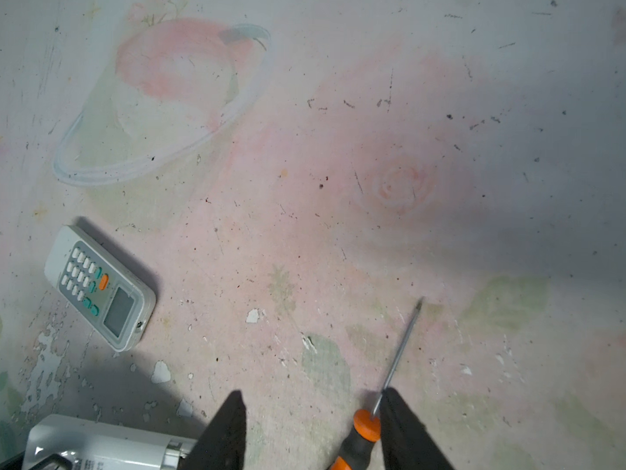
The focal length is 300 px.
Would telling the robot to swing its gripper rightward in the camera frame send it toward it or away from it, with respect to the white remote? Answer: away from it
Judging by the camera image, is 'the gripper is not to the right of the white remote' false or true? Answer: false
